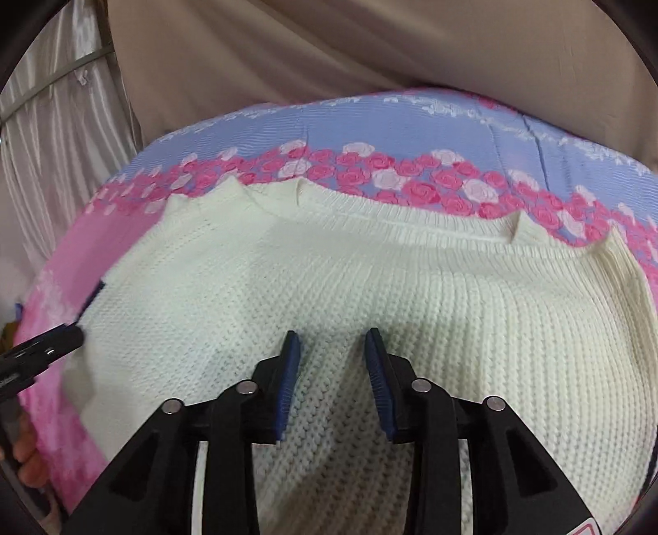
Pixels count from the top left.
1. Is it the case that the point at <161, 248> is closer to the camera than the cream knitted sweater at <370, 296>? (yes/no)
no
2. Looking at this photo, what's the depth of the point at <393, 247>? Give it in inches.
6.9in
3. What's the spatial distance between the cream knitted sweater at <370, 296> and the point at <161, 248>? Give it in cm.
17.5cm
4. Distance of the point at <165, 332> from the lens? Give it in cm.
13.6cm
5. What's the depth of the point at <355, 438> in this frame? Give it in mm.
91mm
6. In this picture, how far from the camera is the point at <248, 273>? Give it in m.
0.166m
